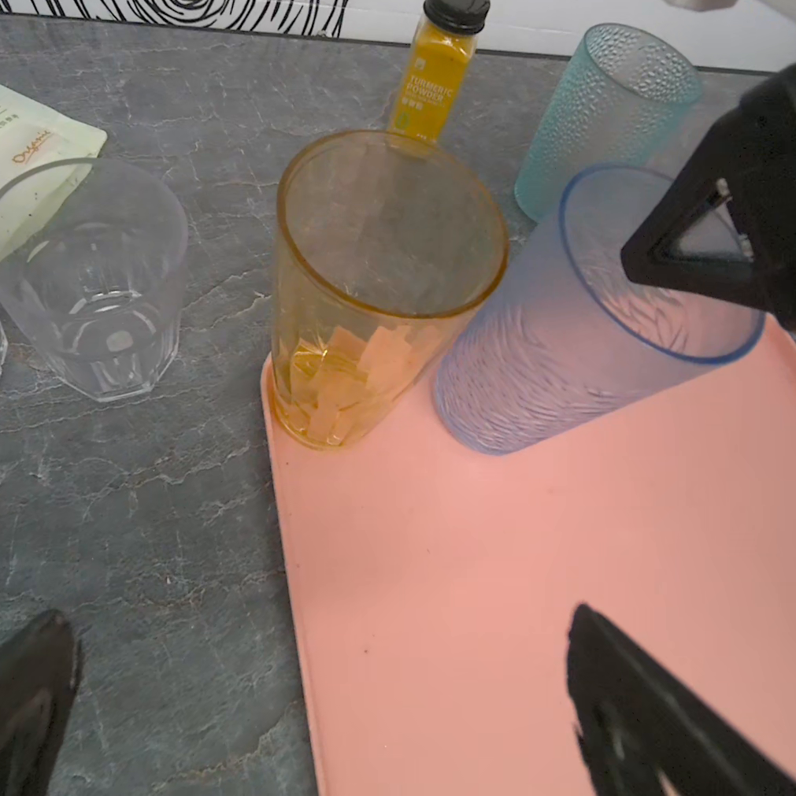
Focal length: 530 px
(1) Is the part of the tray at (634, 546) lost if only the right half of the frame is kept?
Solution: no
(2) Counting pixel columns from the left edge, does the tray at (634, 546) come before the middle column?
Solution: no
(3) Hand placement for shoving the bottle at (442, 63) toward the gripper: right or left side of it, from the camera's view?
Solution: right
